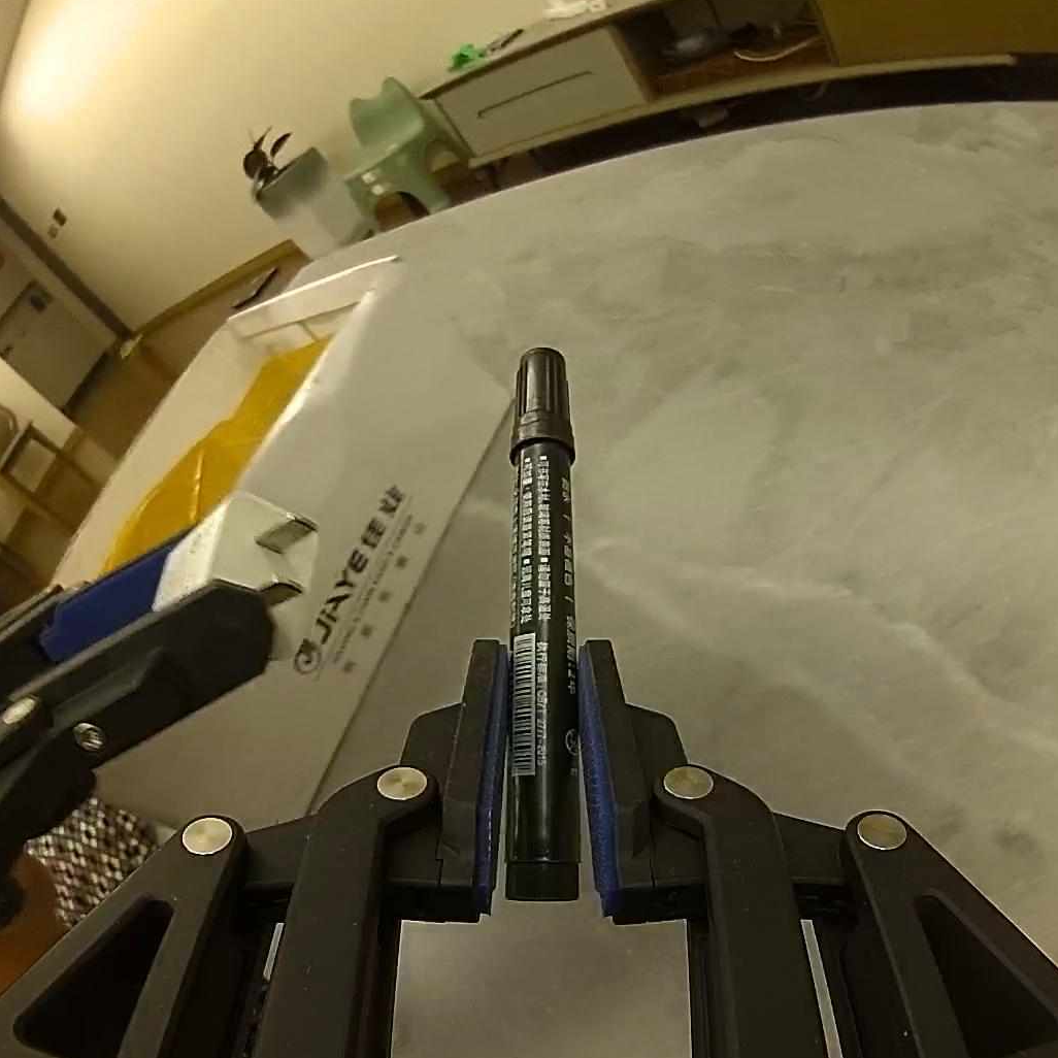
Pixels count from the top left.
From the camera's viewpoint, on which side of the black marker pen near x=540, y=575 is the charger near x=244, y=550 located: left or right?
Left.
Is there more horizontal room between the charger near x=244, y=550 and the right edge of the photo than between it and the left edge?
Yes.
